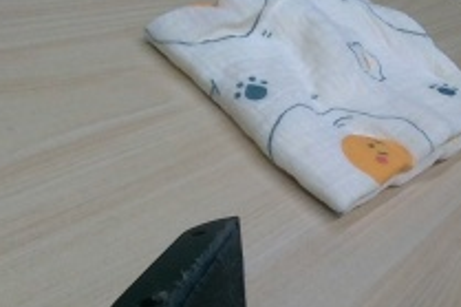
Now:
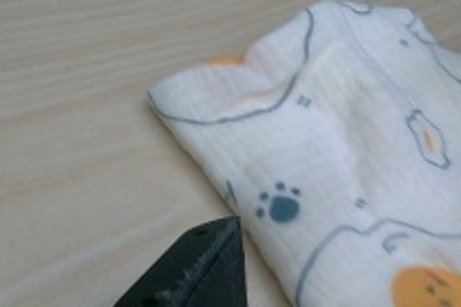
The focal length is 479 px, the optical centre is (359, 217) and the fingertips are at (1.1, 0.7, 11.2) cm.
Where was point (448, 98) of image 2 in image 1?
[382, 38]
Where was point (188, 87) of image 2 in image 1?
[176, 20]
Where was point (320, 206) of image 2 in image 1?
[284, 89]
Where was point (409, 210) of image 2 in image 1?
[353, 101]
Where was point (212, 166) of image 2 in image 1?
[199, 71]
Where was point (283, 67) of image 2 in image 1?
[249, 7]
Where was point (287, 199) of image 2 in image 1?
[258, 86]
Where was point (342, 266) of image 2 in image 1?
[302, 125]
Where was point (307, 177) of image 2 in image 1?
[272, 75]
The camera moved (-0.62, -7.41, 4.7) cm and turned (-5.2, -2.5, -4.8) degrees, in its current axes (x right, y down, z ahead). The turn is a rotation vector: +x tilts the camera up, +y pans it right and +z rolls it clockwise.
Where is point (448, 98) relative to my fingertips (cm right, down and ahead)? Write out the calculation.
Match in image 1: (382, 38)
Lens distortion: small
Without the rotation = (382, 38) rotated by (5.2, 2.5, 4.8) degrees = (422, -11)
Disparity in y = -11 − 98 = -109 px
Pixels from centre = -11 − 217 = -228 px
Depth = (focal length × move down − pixels from centre × move ahead) ÷ disparity = (479 × (-7.41) − (-228) × 4.7) ÷ (-109) = (-3549.39 − (-1071.6)) ÷ (-109) = -2477.79 ÷ (-109) = 22.7 cm
Right of the camera = (x − centre x) × depth ÷ focal length = (448 − 359) × 22.7 ÷ 479 = 4.2 cm
Down from the camera = (y − centre y) × depth ÷ focal length = (98 − 217) × 22.7 ÷ 479 = -5.6 cm
Offset = (right, down, depth) − fingertips = (4.2, -5.6, 22.7) − (1.1, 0.7, 11.2) = (3.1, -6.3, 11.5) cm
Between the fingers? no
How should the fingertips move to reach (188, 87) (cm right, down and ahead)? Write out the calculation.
Match in image 1: (176, 20)
Lens distortion: small
Without the rotation = (176, 20) rotated by (5.2, 2.5, 4.8) degrees = (211, -44)
Disparity in y = -44 − 87 = -131 px
Pixels from centre = -44 − 217 = -261 px
Depth = (focal length × move down − pixels from centre × move ahead) ÷ disparity = (479 × (-7.41) − (-261) × 4.7) ÷ (-131) = (-3549.39 − (-1226.7)) ÷ (-131) = -2322.69 ÷ (-131) = 17.7 cm
Right of the camera = (x − centre x) × depth ÷ focal length = (188 − 359) × 17.7 ÷ 479 = -6.3 cm
Down from the camera = (y − centre y) × depth ÷ focal length = (87 − 217) × 17.7 ÷ 479 = -4.8 cm
Offset = (right, down, depth) − fingertips = (-6.3, -4.8, 17.7) − (1.1, 0.7, 11.2) = (-7.4, -5.5, 6.5) cm
Between the fingers? no
